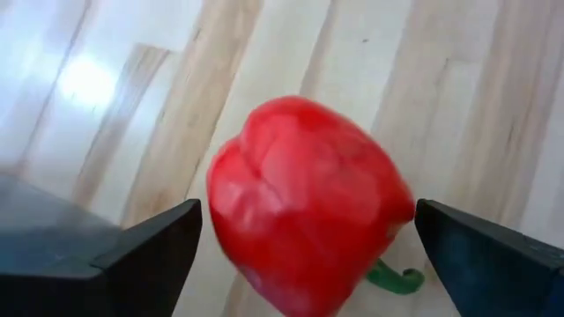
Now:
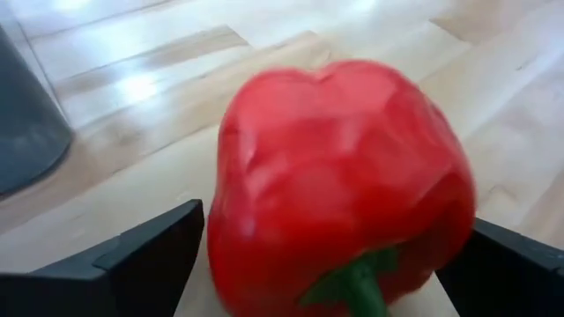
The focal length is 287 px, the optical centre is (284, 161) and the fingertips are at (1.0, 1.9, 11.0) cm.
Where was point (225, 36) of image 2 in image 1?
[146, 56]
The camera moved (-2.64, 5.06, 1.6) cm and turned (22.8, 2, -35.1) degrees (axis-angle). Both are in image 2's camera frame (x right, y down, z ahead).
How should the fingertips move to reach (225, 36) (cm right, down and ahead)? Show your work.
In image 1: (146, 56)
Lens distortion: small
Without the rotation = (146, 56) rotated by (-22.8, -2, 35.1) degrees = (195, 111)
Disparity in y = 111 - 36 = 75 px
Pixels from centre = 111 - 161 = -50 px
Depth = (focal length * move down - pixels from centre * move ahead) / disparity = (287 * 5.06 - (-50) * 1.6) / 75 = (1452.22 - (-80)) / 75 = 1532.22 / 75 = 20.4 cm
Right of the camera ~ -4.3 cm
Down from the camera ~ -9.0 cm
From the fingertips = (right, down, depth) - fingertips = (-4.3, -9.0, 20.4) - (1.0, 1.9, 11.0) = (-5.3, -10.9, 9.4) cm
Between the fingers? no
